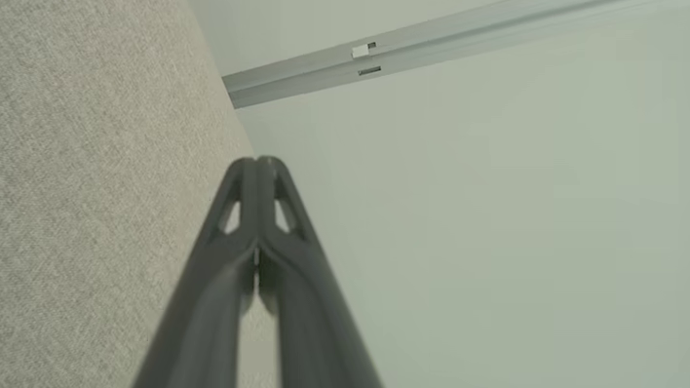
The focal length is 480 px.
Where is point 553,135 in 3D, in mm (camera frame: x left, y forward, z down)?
(-310, 789, -92)

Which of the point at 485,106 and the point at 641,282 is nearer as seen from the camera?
the point at 485,106

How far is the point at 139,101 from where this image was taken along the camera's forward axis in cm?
25.2

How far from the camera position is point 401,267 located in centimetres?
98.5

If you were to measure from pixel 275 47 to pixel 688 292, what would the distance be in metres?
0.855

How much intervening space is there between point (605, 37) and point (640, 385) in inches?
30.84

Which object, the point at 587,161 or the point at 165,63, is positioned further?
the point at 587,161

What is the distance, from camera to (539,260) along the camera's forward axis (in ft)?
3.129

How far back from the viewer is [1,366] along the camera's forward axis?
14.7 cm

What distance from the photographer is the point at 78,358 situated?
0.183 meters

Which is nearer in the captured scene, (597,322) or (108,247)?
(108,247)

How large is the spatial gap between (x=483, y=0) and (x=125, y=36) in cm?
54.0

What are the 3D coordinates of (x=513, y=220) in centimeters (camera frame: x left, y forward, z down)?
(-28.3, 89.8, 4.1)

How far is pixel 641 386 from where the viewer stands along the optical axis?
3.710 ft

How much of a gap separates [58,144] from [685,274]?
105.7 cm

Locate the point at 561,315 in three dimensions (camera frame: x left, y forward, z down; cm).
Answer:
(-40.8, 103.5, 22.8)

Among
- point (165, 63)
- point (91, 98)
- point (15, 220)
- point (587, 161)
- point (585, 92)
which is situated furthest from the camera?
point (587, 161)

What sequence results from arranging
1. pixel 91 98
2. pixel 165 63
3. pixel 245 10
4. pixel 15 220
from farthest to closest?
pixel 245 10 → pixel 165 63 → pixel 91 98 → pixel 15 220

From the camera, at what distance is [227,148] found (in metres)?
0.391

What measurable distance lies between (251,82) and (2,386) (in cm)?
65.3

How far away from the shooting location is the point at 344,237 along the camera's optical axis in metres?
0.946

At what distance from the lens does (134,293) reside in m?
0.223

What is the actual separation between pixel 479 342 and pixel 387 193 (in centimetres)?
42.1
